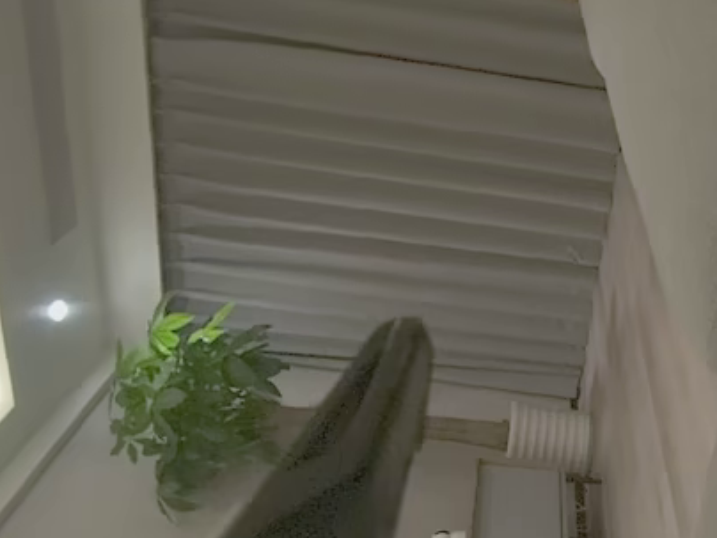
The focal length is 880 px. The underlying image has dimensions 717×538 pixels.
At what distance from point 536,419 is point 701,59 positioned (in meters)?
3.178

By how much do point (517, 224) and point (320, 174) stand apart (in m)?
0.934

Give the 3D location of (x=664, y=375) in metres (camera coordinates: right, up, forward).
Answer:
(0.851, -0.305, 2.364)

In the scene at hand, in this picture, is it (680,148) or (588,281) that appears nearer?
(680,148)

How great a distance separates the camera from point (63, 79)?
13.423 feet

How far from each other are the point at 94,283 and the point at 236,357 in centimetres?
97.9

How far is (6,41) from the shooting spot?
12.112 feet

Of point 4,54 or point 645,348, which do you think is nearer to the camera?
point 645,348

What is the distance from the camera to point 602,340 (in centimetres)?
367.6

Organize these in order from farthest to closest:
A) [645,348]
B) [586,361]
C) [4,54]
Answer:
[586,361], [4,54], [645,348]

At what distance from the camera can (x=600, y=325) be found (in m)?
3.840

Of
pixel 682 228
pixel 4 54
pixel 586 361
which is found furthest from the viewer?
pixel 586 361

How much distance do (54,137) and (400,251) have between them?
151.5 cm

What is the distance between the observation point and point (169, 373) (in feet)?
12.588

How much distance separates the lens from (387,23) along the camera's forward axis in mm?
3888

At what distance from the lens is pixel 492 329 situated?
14.379ft

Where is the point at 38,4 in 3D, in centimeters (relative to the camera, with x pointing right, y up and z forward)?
(-121.6, 103.8, 385.2)

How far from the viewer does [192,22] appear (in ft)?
13.373

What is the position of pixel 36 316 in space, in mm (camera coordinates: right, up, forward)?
(-1295, -201, 4098)

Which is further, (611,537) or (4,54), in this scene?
(4,54)

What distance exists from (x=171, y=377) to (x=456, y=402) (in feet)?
4.312

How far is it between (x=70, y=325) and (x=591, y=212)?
2.393 meters

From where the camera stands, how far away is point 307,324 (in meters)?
4.564
